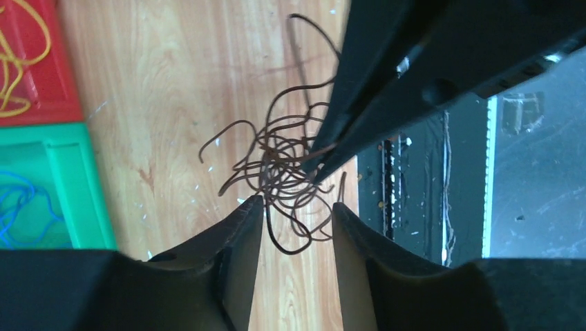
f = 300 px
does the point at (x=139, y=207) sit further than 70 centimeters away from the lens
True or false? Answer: False
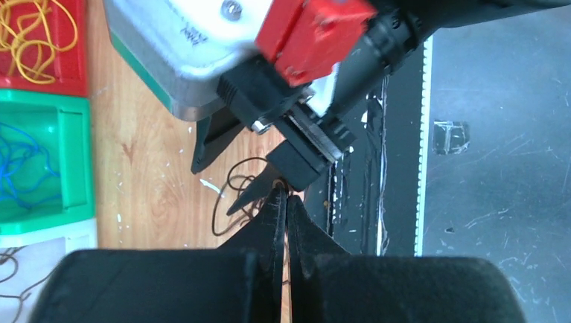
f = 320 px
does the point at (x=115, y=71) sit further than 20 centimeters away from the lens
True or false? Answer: True
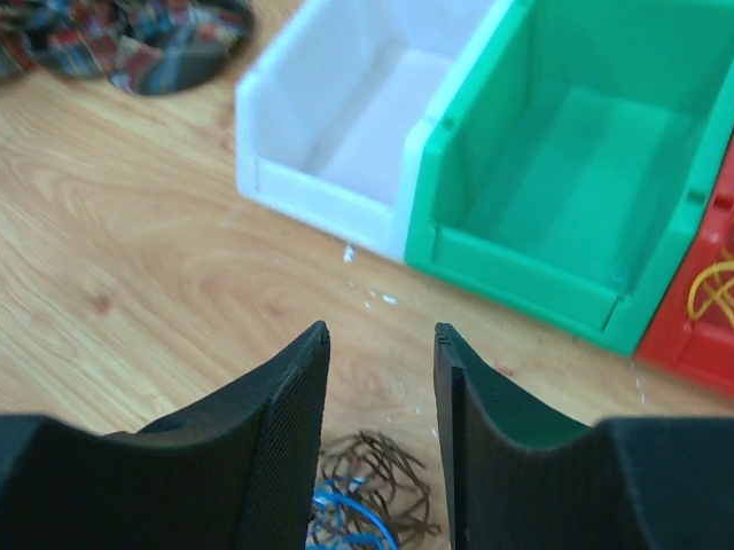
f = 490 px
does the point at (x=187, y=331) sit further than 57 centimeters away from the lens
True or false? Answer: False
